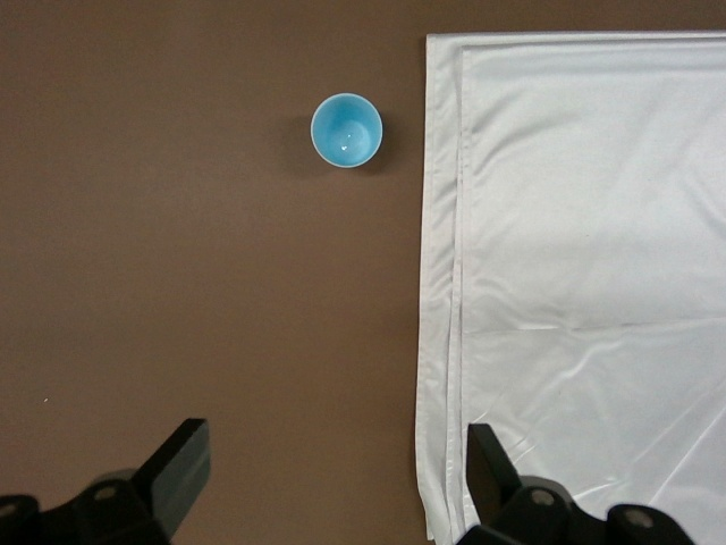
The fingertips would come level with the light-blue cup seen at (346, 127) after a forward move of 0.389 m.
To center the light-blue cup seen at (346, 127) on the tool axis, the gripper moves 0.015 m to the left and 0.211 m up.
